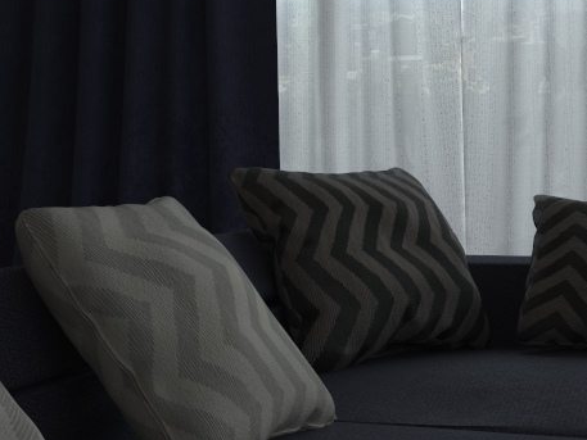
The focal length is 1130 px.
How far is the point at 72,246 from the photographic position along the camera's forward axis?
165 cm

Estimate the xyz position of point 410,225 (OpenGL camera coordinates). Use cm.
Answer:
(27, -1, -267)

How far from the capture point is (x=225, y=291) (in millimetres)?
1771

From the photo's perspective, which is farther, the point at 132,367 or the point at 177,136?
the point at 177,136

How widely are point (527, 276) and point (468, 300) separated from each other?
164mm

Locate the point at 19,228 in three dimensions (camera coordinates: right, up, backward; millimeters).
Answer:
(-391, -10, -1671)

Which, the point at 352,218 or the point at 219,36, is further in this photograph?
the point at 219,36

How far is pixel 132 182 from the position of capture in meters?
3.79

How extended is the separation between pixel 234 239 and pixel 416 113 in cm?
121

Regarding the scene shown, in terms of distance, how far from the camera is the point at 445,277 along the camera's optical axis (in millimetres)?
2652

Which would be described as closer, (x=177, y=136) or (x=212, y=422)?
(x=212, y=422)

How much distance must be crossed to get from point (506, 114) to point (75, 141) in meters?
1.45

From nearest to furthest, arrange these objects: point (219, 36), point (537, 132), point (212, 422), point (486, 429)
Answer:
point (212, 422) < point (486, 429) < point (537, 132) < point (219, 36)

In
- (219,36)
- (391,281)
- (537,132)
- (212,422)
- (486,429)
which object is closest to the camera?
(212,422)

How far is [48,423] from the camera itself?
5.55 ft

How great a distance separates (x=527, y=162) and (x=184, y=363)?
6.68 feet

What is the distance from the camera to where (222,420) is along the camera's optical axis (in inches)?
63.8

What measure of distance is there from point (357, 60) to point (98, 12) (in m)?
0.91

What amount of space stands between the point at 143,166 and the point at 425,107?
3.15 feet

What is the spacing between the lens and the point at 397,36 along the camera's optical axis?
3.51 m

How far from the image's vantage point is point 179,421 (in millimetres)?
1589

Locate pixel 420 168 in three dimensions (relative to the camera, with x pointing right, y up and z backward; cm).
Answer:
(40, 16, -356)

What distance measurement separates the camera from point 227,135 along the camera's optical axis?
369 centimetres
